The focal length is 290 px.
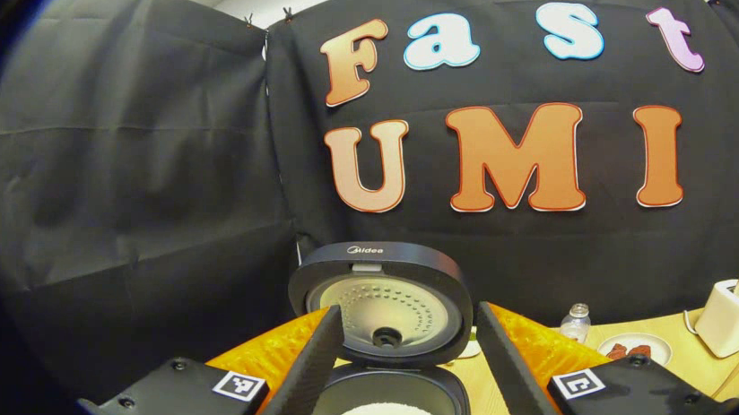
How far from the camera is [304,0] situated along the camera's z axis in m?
1.049

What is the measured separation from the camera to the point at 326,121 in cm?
104.4

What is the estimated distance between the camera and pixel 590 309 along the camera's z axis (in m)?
0.605

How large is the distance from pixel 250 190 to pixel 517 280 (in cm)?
98.2

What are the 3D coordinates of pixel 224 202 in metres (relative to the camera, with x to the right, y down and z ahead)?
(-0.509, -0.016, 0.914)

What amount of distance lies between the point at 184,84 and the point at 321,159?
65.5 cm

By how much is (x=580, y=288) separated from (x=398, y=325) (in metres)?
0.609

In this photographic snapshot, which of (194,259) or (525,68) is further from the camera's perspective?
(194,259)

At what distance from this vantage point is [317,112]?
1.066 m

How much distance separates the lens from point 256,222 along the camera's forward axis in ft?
3.417

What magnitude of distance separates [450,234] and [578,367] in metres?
0.763

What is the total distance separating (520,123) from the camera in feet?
2.107

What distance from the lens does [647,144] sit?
1.500 ft

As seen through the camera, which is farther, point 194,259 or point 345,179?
point 345,179

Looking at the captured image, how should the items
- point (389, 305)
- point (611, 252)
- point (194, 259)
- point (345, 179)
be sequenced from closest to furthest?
point (389, 305) < point (611, 252) < point (194, 259) < point (345, 179)

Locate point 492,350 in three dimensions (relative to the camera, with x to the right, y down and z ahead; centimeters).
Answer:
(5.5, 7.8, 11.0)

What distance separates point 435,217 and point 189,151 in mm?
829

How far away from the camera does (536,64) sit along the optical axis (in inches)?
23.01

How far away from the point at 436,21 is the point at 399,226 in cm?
78.3

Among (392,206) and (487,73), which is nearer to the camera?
(487,73)

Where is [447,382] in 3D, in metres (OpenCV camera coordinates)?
(0.109, 0.307, 0.350)

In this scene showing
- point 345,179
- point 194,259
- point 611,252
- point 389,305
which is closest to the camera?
point 389,305

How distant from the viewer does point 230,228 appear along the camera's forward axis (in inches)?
36.30
